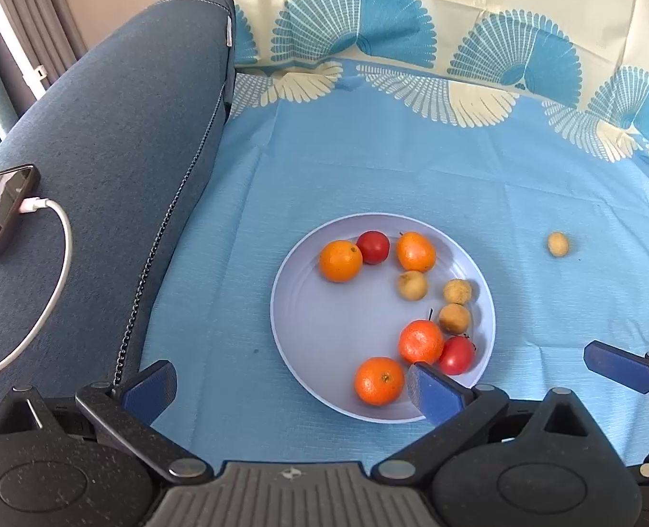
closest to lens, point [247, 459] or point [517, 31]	point [247, 459]
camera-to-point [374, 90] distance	19.3 inches
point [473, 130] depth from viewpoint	18.0 inches
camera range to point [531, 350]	11.5 inches
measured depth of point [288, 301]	11.8 inches
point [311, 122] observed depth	17.7 inches
